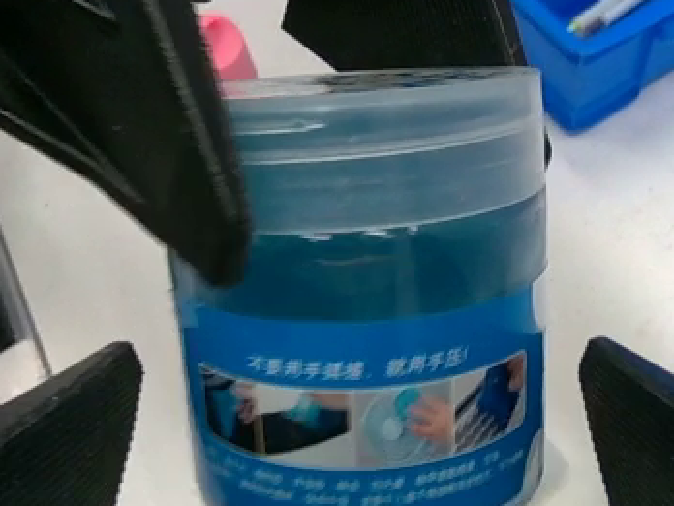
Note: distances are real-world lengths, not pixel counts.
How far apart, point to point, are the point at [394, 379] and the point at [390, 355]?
0.4cm.
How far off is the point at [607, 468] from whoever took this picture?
13.2cm.
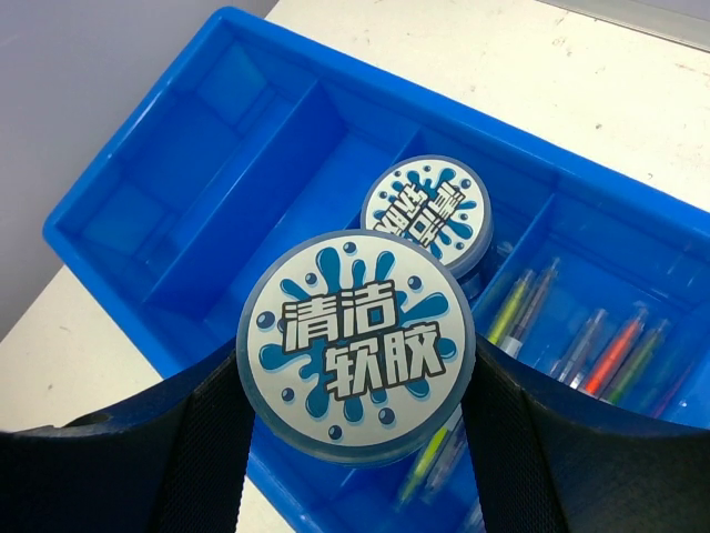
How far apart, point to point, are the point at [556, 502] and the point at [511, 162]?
16.8cm.
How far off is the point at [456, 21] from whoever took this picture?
33.5cm.
